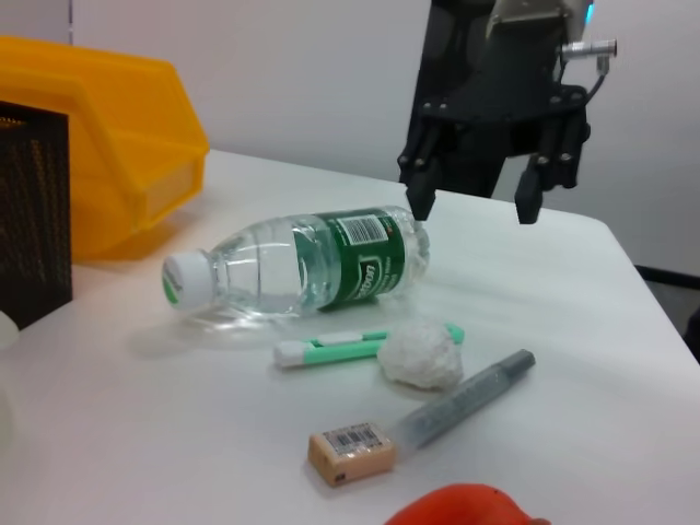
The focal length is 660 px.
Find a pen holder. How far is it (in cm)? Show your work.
Position in the image: (35, 194)
Opposite edges: (36, 109), (36, 319)
Size in pixels = 319 − 109 = 210 px
Physical size ≈ 11.3 cm
Distance = focal length × physical size / size in pixels = 660 × 11.3 / 210 = 35.5 cm
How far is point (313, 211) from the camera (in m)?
0.62
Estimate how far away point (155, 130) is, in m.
0.53
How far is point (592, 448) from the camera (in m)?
0.33
